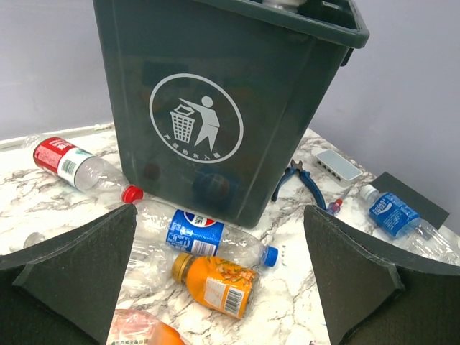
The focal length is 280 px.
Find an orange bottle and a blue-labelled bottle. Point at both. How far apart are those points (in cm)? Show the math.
Orange bottle: at (223, 285), depth ≈ 35.2 cm
Blue-labelled bottle: at (194, 233), depth ≈ 41.1 cm
Gap in the image plane ≈ 6.9 cm
Depth gap = 41.1 - 35.2 = 5.9 cm
Straight-line distance = sqrt(gap in the image plane^2 + depth gap^2) = sqrt(6.9^2 + 5.9^2) = 9.1 cm
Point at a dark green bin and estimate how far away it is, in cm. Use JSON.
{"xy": [219, 83], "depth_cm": 32.2}
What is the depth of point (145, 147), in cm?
43.0
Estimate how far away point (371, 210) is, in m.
0.575
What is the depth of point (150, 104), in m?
0.372
